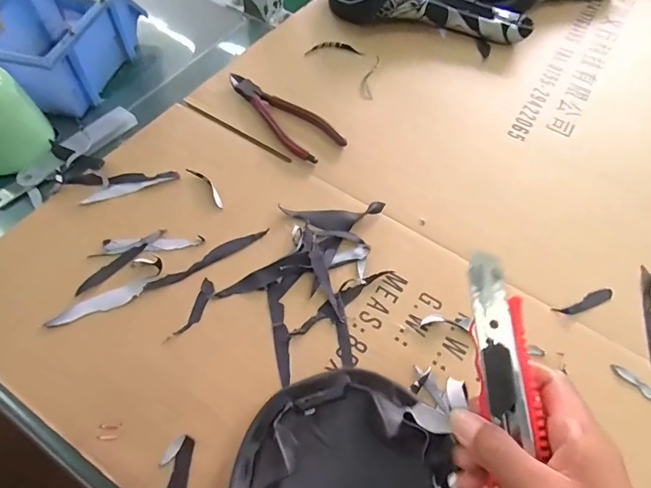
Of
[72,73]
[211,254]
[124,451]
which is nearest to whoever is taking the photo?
[124,451]

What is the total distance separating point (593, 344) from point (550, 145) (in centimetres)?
23.0

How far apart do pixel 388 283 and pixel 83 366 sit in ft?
0.813

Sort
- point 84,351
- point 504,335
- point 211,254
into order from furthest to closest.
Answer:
point 211,254 > point 84,351 > point 504,335

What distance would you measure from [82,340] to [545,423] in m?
0.321

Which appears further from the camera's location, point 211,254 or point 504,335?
point 211,254

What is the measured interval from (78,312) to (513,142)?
457 millimetres

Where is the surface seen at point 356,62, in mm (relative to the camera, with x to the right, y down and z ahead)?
(38, -223, 509)

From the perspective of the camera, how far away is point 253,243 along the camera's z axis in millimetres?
372

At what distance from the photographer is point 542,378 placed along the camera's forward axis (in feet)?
0.757

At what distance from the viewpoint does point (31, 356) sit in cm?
31.2

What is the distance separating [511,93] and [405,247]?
266 mm

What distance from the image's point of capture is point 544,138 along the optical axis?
1.529ft

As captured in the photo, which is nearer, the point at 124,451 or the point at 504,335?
the point at 504,335

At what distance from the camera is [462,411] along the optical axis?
23.4 centimetres

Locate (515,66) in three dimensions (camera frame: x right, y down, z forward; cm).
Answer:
(24.4, -22.7, 53.1)

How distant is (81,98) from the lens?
0.456 metres

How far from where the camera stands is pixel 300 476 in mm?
268

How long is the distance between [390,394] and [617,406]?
0.181 metres

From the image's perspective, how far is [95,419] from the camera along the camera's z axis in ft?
0.965

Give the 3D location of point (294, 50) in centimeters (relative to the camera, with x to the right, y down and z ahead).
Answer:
(-3.8, -23.7, 50.8)

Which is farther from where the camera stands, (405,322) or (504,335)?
(405,322)

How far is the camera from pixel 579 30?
584 millimetres
